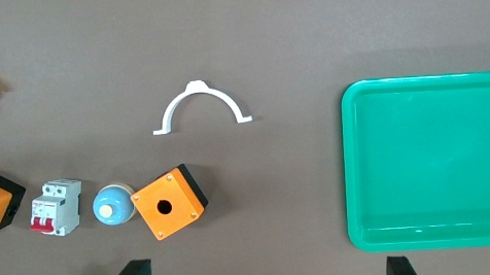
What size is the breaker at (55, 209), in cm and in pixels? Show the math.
Real span ≈ 7.8 cm
Edges: (54, 234), (57, 180)
Apparent span = sqrt((57 - 54)^2 + (234 - 180)^2) = 54 px
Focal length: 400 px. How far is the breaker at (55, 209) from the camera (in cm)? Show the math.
Depth = focal length * real span / apparent span = 400 * 7.8 / 54 = 57.8 cm
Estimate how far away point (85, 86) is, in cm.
61.4
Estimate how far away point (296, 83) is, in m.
0.608
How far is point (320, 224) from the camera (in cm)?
63.4
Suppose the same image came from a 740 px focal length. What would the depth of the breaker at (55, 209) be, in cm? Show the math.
Depth = focal length * real span / apparent span = 740 * 7.8 / 54 = 106.9 cm
